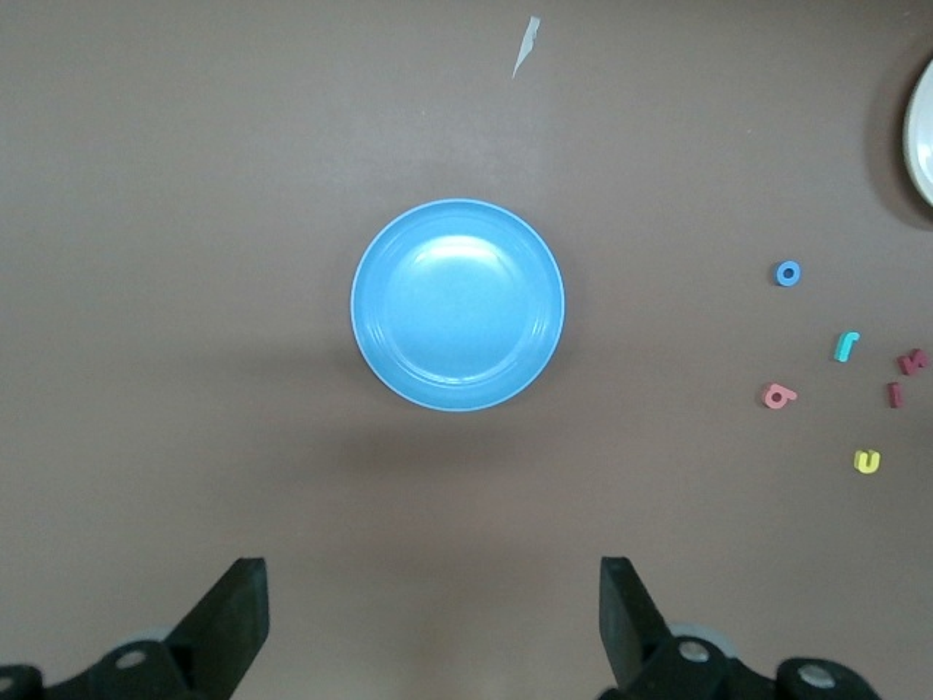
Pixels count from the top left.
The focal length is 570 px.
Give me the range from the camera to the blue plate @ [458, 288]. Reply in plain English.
From the lens, the blue plate is about 0.539 meters away.
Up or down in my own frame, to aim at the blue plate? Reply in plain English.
Going by the hand-eye camera, the hand must shift toward the blue plate up.
